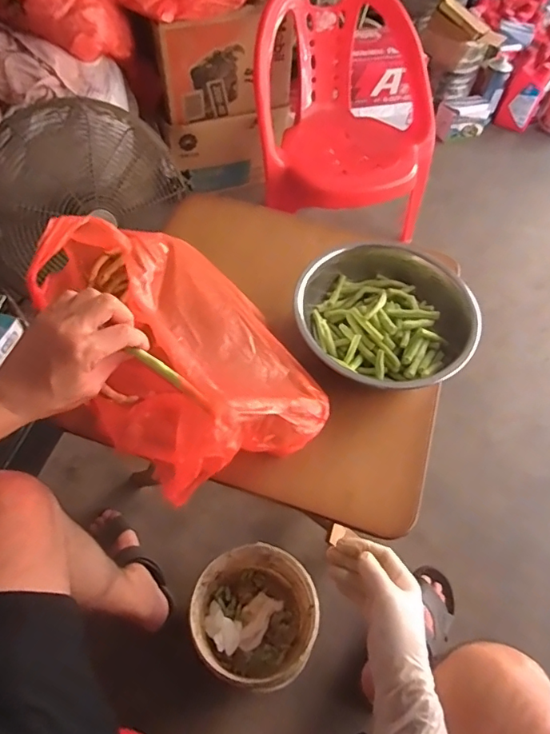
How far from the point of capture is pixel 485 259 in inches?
59.26

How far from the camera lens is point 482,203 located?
1693 millimetres

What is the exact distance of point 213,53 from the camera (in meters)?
1.248

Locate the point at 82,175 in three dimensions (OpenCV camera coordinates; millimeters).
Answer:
(-396, -394, 1007)

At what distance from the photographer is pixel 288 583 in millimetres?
949

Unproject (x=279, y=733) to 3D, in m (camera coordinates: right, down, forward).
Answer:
(0.008, 0.628, 0.838)

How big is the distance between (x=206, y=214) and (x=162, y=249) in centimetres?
25.4

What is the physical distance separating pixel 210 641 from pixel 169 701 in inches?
4.35

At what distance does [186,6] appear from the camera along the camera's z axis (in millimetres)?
1151

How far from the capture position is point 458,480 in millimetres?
1109

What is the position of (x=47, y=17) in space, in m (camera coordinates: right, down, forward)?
(-0.500, -0.767, 1.075)

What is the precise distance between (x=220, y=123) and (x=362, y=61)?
46.2 cm

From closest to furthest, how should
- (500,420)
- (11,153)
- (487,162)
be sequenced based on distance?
(11,153) < (500,420) < (487,162)

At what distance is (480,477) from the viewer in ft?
3.623

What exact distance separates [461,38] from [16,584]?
2048 mm

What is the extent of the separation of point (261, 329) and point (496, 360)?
911 mm

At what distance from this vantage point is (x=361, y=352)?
0.666 m

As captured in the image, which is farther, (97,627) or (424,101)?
(424,101)

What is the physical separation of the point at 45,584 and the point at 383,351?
0.482 metres

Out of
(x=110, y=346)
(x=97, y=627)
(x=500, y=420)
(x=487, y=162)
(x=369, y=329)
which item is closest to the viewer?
(x=110, y=346)

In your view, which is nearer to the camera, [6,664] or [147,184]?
[6,664]

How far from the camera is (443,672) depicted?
1.541 ft

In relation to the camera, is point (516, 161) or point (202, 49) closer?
point (202, 49)
